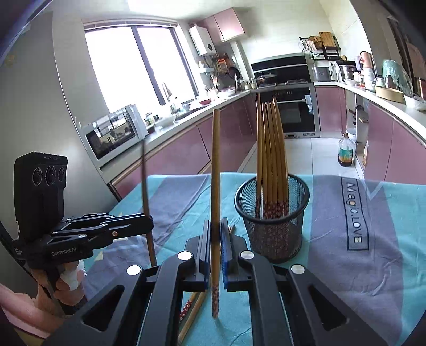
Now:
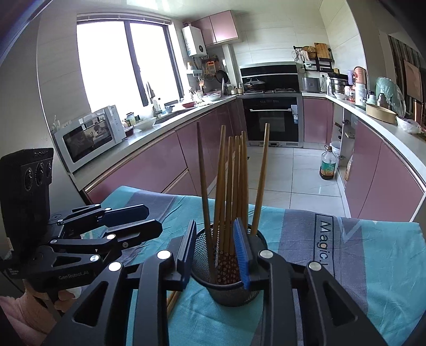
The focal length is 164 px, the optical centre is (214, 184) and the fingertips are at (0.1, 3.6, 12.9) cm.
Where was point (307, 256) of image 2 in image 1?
[339, 211]
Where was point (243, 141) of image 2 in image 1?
[276, 111]
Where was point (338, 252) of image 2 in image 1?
[366, 208]
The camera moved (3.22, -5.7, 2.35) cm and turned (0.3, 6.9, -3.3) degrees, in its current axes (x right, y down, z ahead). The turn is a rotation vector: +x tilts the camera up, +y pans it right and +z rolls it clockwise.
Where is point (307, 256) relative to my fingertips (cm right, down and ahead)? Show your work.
Same point in image 1: (339, 211)
Lens distortion: too large to triangulate
Depth by eye ≈ 21.6 cm
Right of the camera ≈ 15.1 cm
Down from the camera ≈ 11.7 cm
Offset = (right, down, depth) − fingertips = (15.1, 11.7, 21.6) − (0.1, 3.6, 12.9) = (15.0, 8.1, 8.7) cm
Would the fingertips close on that exact spot? no
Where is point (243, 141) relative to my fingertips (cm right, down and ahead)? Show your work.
Same point in image 1: (276, 111)
Lens distortion: too large to triangulate
Depth by eye ≈ 19.1 cm
Right of the camera ≈ 3.5 cm
Down from the camera ≈ -5.1 cm
Offset = (right, down, depth) − fingertips = (3.5, -5.1, 19.1) − (0.1, 3.6, 12.9) = (3.4, -8.7, 6.2) cm
Would the fingertips close on that exact spot? no
